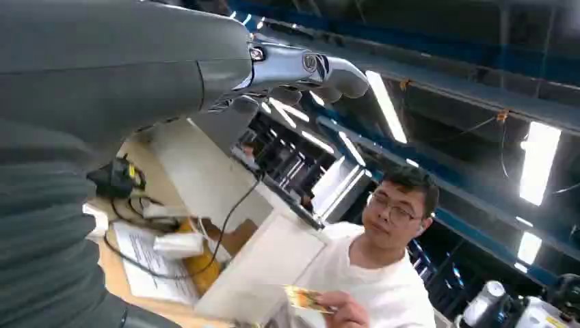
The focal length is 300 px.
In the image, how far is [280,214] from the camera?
20.84 inches
